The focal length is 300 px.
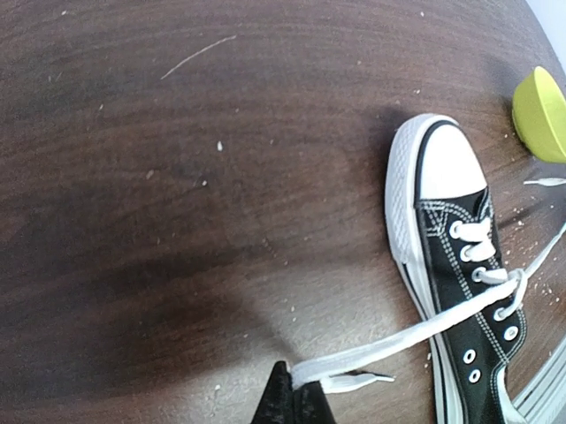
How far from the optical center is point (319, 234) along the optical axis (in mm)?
163

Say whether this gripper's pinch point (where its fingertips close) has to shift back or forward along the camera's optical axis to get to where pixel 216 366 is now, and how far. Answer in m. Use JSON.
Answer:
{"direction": "forward", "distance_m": 0.044}

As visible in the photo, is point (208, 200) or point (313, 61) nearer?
point (208, 200)

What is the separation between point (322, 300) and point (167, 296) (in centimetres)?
8.2

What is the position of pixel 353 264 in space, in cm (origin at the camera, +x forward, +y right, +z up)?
(16.8, 3.6, -2.5)

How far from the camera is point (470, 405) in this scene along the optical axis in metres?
0.149

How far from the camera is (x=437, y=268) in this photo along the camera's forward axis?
152 millimetres

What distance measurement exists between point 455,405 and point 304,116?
216mm

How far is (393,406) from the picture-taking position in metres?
0.167

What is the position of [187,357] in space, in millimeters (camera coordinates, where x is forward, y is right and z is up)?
(133, -51, -68)

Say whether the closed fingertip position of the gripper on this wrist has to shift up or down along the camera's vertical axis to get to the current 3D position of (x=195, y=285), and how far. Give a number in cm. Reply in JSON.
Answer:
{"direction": "up", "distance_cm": 2.1}

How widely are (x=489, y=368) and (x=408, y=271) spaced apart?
92mm

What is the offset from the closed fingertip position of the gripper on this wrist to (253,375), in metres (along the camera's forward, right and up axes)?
(0.049, -0.021, -0.029)

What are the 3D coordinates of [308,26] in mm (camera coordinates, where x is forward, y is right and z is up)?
(180, 12, 137)

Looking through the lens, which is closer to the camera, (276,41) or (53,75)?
(53,75)

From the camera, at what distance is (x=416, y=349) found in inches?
6.96

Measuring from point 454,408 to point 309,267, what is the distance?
0.482 ft

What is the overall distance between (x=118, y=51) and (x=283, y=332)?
0.187m

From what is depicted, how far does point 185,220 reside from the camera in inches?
5.56

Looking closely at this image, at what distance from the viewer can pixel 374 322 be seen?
16.8 centimetres

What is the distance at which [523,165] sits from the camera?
0.252 meters

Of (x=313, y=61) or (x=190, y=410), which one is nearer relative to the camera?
(x=190, y=410)

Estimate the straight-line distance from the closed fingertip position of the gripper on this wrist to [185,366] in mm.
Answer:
69

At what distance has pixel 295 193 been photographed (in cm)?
16.2

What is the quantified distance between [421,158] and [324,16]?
0.435 feet
